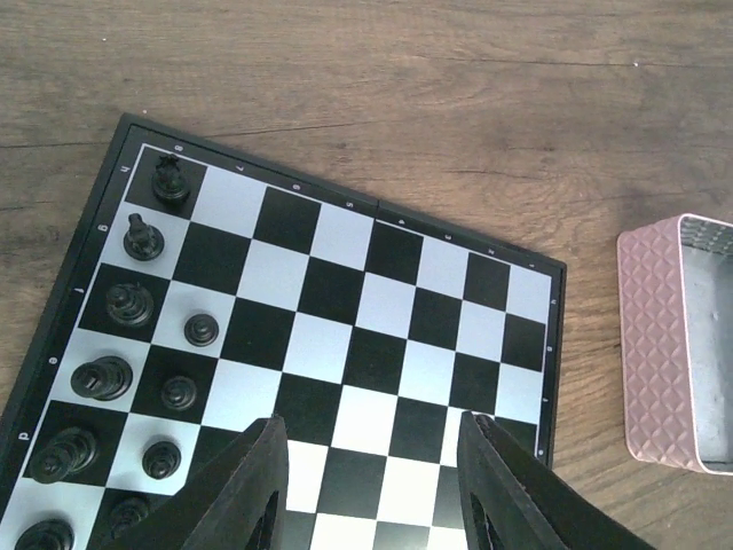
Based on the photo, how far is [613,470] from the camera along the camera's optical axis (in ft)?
1.007

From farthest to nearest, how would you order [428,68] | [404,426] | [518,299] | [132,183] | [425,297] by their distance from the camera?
[428,68], [518,299], [425,297], [404,426], [132,183]

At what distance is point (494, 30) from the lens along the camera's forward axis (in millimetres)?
350

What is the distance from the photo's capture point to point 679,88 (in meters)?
0.418

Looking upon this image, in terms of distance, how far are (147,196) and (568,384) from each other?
0.286m

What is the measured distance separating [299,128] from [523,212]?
6.61 inches

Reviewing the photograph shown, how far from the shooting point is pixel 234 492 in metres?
0.062

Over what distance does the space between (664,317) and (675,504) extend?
0.455ft

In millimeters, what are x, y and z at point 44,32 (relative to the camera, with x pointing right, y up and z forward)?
(-174, 131, 236)

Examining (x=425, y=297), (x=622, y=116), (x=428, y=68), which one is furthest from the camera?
(x=622, y=116)

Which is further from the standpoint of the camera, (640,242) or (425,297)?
(640,242)

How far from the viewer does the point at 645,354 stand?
12.26 inches

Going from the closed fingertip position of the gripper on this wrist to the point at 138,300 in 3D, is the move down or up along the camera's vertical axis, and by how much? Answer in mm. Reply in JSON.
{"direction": "up", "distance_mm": 25}

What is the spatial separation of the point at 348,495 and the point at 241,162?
0.183 meters

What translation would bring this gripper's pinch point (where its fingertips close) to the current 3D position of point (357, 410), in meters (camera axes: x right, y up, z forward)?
(-0.008, -0.035, 0.142)

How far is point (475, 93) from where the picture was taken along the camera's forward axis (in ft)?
1.084

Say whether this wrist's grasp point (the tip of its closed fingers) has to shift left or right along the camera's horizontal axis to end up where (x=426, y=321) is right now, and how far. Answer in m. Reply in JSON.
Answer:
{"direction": "right", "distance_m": 0.032}

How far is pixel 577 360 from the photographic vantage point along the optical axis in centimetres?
31.5

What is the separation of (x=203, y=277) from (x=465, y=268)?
0.152 meters

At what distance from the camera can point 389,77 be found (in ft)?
1.007

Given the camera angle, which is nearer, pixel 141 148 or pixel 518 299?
pixel 141 148

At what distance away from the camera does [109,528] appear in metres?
0.190

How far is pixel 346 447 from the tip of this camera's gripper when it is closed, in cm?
14.6

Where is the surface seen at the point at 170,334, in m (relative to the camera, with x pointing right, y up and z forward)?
(-0.096, -0.026, 0.213)

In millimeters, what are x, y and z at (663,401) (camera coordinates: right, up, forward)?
(193, -81, 294)

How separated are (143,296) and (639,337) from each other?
31.8 cm

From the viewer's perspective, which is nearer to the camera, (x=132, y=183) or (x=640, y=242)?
(x=132, y=183)
